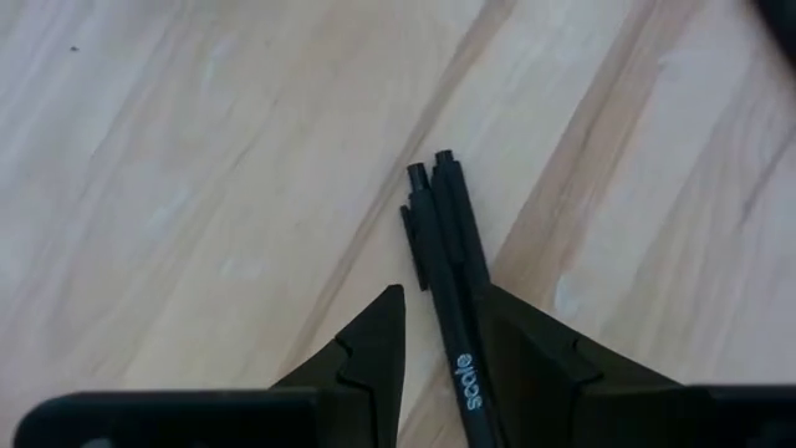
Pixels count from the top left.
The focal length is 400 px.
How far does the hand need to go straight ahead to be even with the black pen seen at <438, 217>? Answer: 1.3 in
